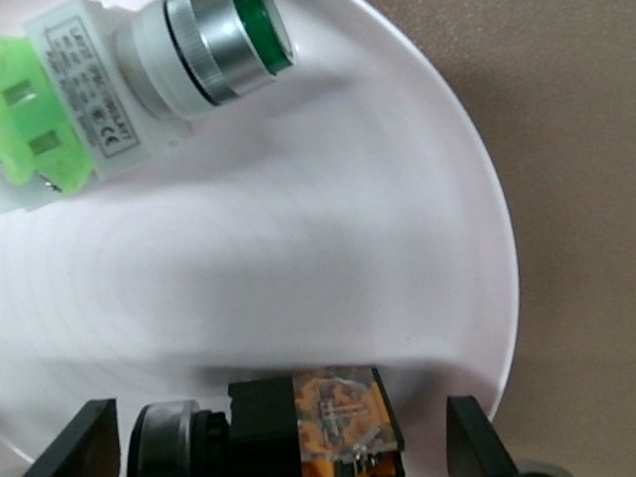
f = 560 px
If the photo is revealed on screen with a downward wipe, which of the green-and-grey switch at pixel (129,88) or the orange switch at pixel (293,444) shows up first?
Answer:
the green-and-grey switch
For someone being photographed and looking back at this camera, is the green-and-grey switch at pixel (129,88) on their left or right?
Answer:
right
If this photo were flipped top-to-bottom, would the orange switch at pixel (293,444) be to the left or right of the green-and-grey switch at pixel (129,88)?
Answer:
right
